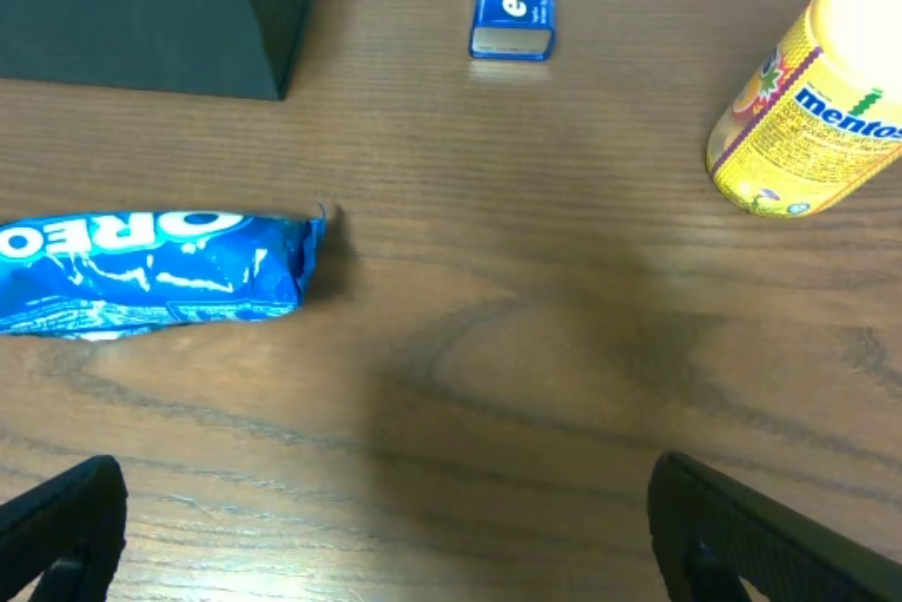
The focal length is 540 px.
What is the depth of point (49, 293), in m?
0.188
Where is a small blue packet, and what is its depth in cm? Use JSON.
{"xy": [511, 34], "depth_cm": 25.1}
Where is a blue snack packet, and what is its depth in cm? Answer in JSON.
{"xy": [96, 276], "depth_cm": 18.3}
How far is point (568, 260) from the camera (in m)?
0.224
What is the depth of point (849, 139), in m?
0.179
